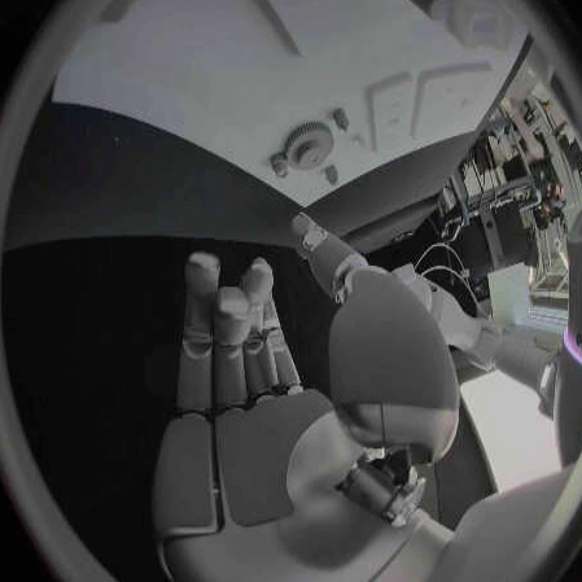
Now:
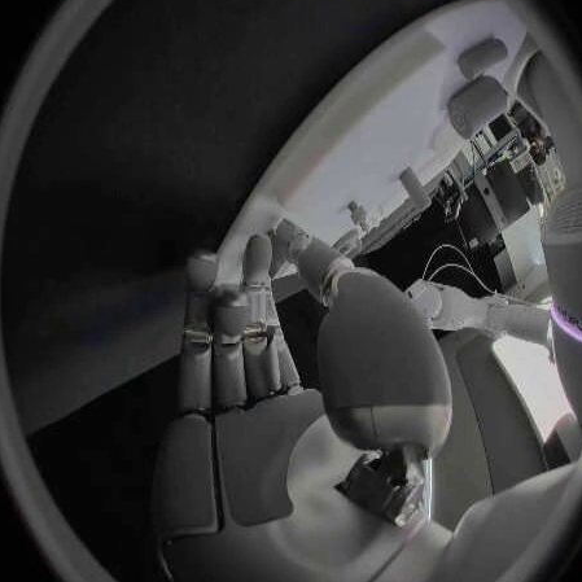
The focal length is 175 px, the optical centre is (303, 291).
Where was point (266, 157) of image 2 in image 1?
moved
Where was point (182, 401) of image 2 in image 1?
on the gripper
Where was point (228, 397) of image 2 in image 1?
on the gripper
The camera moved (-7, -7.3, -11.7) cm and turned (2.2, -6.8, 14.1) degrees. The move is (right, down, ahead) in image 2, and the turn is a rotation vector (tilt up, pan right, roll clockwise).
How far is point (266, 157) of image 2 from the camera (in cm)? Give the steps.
Match in image 1: it moved, so can't triangulate
Estimated depth ≈ 7.3 cm
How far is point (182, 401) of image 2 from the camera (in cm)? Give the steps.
Match in image 1: it moves with the camera, so can't triangulate
Estimated depth ≈ 6.9 cm
